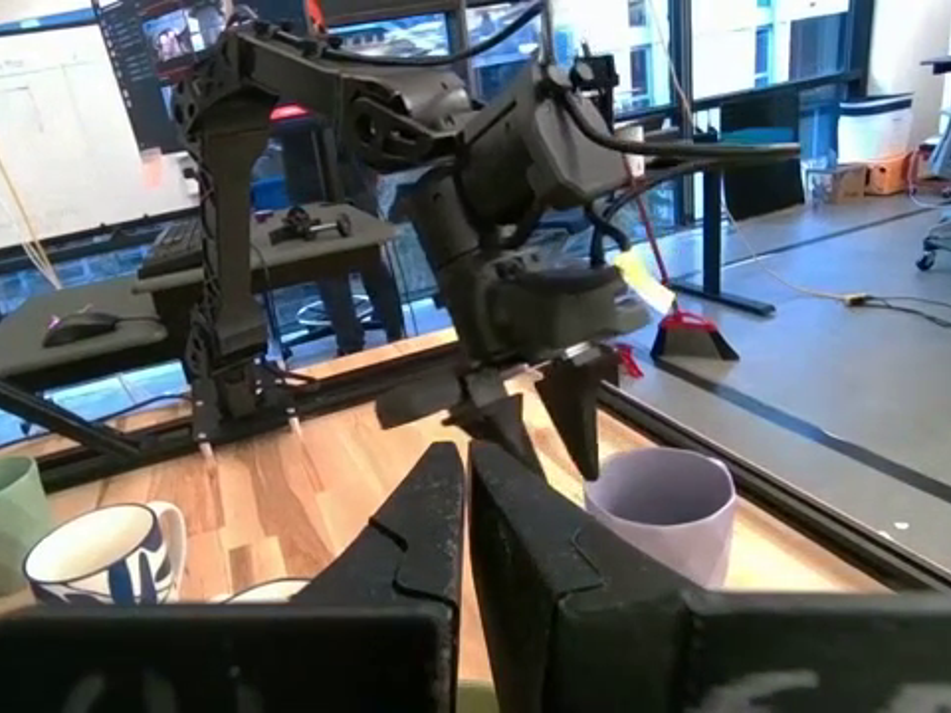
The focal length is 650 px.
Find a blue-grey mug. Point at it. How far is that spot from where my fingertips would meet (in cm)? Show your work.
Where the fingertips would meet: at (467, 466), depth ≈ 10.9 cm
Blue-grey mug: at (666, 511), depth ≈ 42.6 cm
Forward = object depth - fingertip depth = 42.6 - 10.9 = 31.7 cm
Right of the fingertips ≈ 16.3 cm
Down from the fingertips ≈ 8.4 cm
Straight-line distance = √(forward² + right² + down²) = √(31.7² + 16.3² + 8.4²) = 36.6 cm
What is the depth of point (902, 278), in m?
3.184
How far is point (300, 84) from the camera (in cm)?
44.7
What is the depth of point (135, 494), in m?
0.692
